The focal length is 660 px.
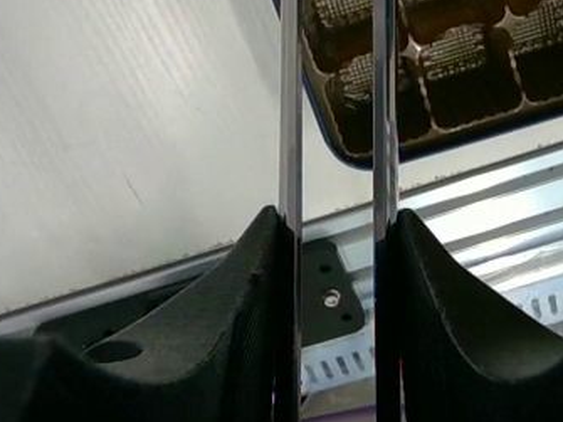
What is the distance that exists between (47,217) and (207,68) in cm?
13.3

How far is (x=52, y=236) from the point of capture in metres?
0.400

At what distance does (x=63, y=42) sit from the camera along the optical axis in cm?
33.3

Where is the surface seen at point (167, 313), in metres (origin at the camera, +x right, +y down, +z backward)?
(-0.015, 0.013, -0.090)

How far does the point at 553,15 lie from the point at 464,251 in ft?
0.501

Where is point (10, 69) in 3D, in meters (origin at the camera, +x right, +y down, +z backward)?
(-0.136, -0.072, -0.342)

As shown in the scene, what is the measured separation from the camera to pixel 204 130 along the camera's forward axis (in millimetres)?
358

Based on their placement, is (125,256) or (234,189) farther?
(125,256)

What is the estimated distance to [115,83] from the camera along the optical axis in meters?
0.344

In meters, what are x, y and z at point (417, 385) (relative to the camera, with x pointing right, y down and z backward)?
(0.017, 0.022, -0.085)

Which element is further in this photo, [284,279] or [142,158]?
[142,158]

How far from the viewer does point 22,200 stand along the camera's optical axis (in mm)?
387

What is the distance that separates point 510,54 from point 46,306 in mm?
314

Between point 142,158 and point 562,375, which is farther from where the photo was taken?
point 142,158

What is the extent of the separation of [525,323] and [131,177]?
317mm

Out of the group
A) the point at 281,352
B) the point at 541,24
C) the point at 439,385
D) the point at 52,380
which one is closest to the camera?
the point at 52,380

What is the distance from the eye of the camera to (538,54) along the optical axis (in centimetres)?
31.5

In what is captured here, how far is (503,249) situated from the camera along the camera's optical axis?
1.302ft

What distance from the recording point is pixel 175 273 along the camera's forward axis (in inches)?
16.27

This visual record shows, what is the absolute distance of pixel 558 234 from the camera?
1.277 feet

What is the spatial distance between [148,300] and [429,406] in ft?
1.185

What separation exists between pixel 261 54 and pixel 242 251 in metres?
0.235

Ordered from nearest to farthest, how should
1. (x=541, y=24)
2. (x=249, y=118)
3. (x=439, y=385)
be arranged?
(x=439, y=385), (x=541, y=24), (x=249, y=118)
